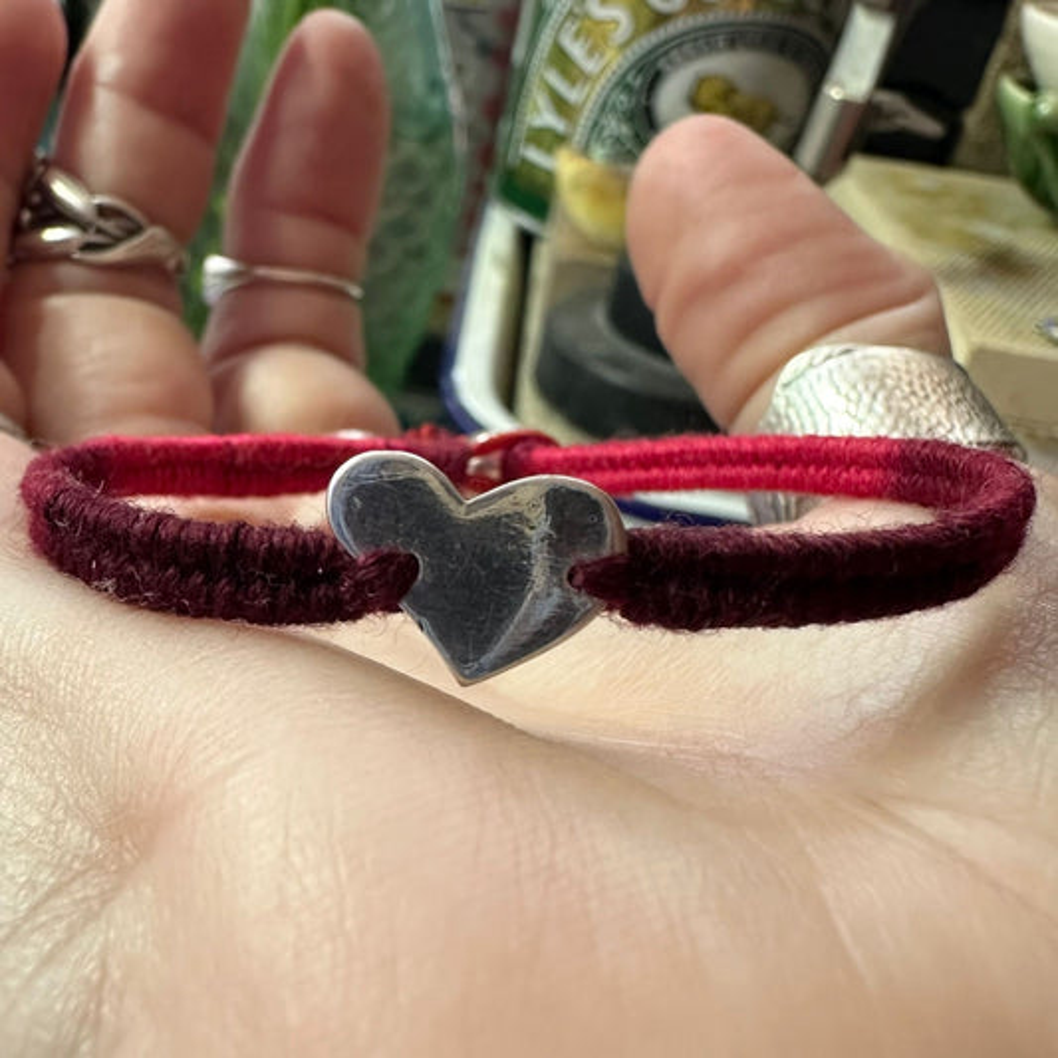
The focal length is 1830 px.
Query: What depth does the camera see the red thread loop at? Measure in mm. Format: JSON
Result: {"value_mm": 109}
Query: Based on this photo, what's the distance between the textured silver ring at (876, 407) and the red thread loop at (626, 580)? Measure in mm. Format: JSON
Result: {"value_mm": 41}
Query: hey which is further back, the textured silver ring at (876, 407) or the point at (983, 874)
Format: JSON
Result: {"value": "textured silver ring at (876, 407)"}
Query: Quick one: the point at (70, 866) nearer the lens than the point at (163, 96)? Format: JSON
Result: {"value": true}
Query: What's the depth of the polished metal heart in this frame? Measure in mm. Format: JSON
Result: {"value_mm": 109}
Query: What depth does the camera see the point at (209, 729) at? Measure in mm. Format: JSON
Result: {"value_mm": 105}
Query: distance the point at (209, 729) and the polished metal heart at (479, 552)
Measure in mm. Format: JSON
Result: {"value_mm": 19}
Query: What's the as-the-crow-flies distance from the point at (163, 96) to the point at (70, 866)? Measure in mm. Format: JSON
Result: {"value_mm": 90}
